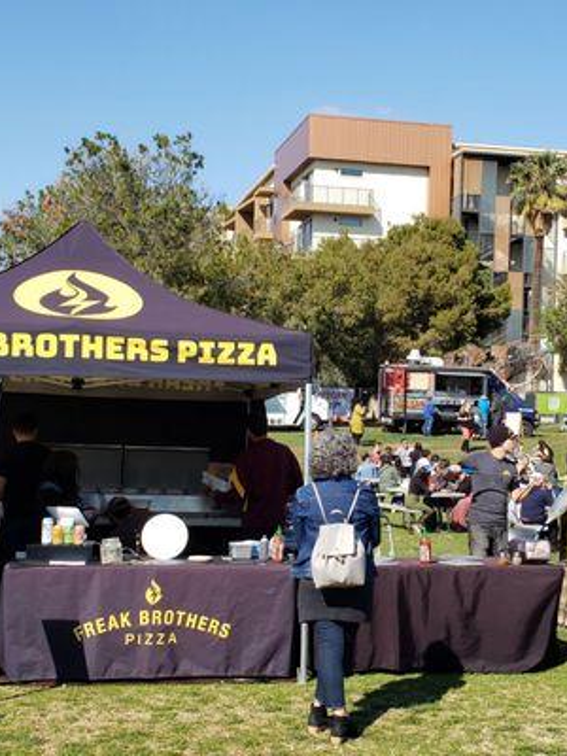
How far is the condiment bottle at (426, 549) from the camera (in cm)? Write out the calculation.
Opposite edges: (425, 536), (425, 563)
True size ≈ 18.6 cm
Size in pixels = 563 - 536 = 27 px
Focal length ≈ 1180 px
Distance from the camera = focal length × true size / size in pixels = 1180 × 18.6 / 27 = 812.9 cm
